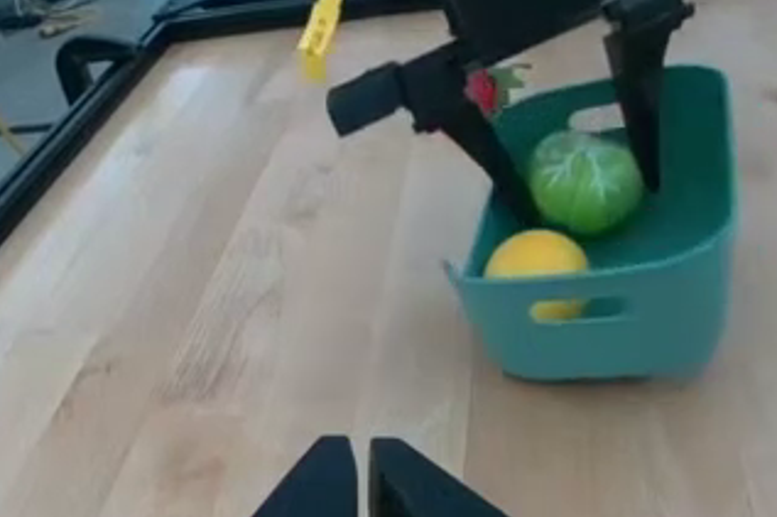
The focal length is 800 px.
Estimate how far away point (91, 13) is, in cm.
417.2
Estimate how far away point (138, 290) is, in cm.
44.0
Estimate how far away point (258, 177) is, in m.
0.513
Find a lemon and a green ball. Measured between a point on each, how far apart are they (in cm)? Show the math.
Lemon: at (540, 251), depth ≈ 32.2 cm
Green ball: at (584, 175), depth ≈ 34.4 cm
Gap in the image plane ≈ 4.4 cm
Depth gap = 34.4 - 32.2 = 2.2 cm
Distance = sqrt(gap in the image plane^2 + depth gap^2) = sqrt(4.4^2 + 2.2^2) = 4.9 cm
